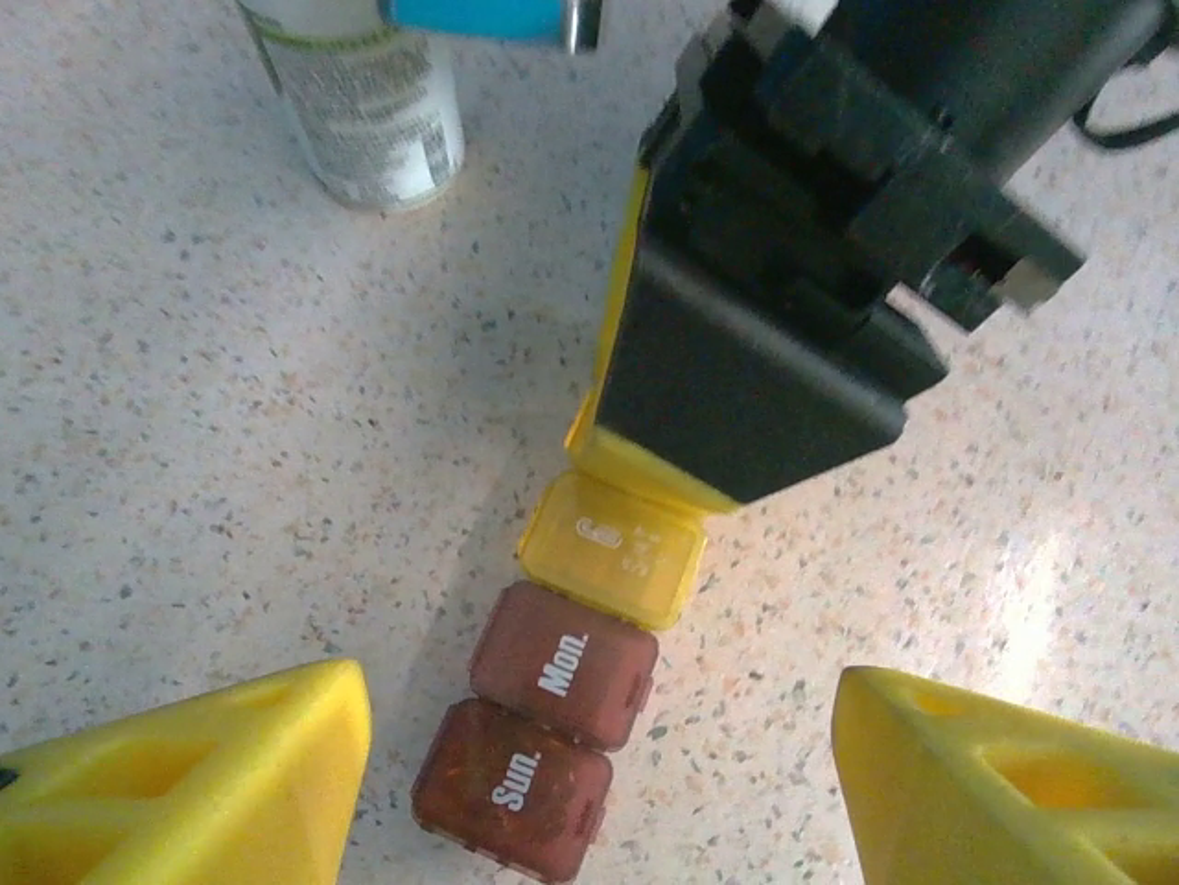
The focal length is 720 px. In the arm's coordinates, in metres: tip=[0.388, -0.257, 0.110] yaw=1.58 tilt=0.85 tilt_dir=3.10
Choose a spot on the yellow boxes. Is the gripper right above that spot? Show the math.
Yellow boxes: at (614, 548)
Where the gripper would land: (585, 713)
Error right in the picture ~ 0.006 m
Error up in the picture ~ 0.037 m
Picture right, in the arm's axes = (cos(yaw), sin(yaw)) = (cos(1.58), sin(1.58)) = (-0.009, 1.000)
Picture up, in the arm's axes = (-sin(yaw), cos(yaw)) = (-1.000, -0.009)
Move = error right * picture right + error up * picture up = 0.006 * (-0.009, 1.000) + 0.037 * (-1.000, -0.009) = (-0.037, 0.006) m
New position = tip + move = (0.388, -0.257) + (-0.037, 0.006) = (0.351, -0.251) m
Distance to move = sqrt((-0.037)**2 + 0.006**2) = 0.037 m
Lined up (within 0.02 m)? 0.037 >= 0.02, so no
